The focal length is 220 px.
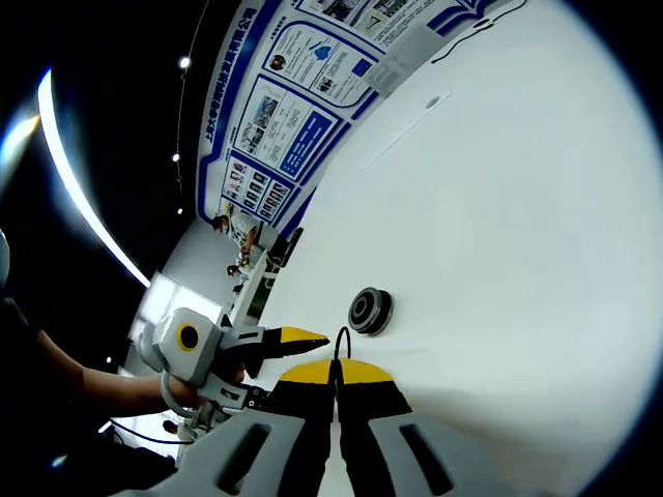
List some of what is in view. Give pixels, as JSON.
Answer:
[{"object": "ring", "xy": [336, 357]}]

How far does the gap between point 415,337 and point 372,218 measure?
0.20 meters

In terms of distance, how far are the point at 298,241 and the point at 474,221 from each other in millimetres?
622

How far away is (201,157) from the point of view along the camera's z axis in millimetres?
2738

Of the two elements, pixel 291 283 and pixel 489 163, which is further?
pixel 291 283

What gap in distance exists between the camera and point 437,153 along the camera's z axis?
0.23 metres

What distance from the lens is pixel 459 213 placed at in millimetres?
163

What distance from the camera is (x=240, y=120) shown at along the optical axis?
2.11 m

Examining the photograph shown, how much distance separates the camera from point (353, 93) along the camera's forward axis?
5.463 ft

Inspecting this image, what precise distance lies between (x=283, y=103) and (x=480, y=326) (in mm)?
2493

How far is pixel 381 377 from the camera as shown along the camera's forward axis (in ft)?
0.27

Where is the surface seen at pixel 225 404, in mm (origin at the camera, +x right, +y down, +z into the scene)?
(-104, 140, 152)

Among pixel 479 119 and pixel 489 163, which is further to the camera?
pixel 479 119

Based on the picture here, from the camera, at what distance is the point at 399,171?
30.9 cm

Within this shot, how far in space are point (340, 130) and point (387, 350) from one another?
2.37 m

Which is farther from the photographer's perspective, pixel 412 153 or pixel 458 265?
pixel 412 153

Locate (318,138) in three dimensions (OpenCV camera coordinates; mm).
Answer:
(-190, -1318, 2198)

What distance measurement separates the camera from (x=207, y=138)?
238.8 cm
